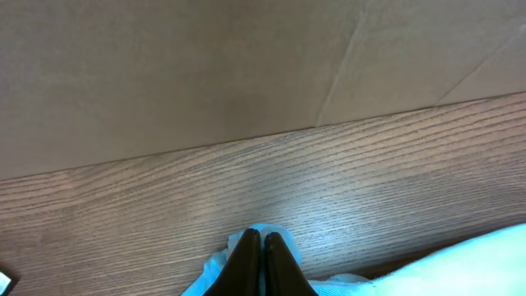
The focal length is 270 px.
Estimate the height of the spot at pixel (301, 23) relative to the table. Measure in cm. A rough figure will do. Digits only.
17
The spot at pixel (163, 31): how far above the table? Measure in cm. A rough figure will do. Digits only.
18
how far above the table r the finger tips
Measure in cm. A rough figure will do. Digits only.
19
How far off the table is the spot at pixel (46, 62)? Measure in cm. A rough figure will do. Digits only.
17
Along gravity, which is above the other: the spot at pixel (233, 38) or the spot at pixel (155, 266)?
spot at pixel (233, 38)
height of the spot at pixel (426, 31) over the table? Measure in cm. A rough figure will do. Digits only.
14
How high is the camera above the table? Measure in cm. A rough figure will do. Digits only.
29
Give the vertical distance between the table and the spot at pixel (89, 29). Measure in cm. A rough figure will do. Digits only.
19
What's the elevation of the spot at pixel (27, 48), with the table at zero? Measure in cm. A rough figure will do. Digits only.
19
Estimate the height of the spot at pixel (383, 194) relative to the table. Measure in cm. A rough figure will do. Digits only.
0
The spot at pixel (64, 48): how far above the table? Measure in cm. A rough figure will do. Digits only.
18
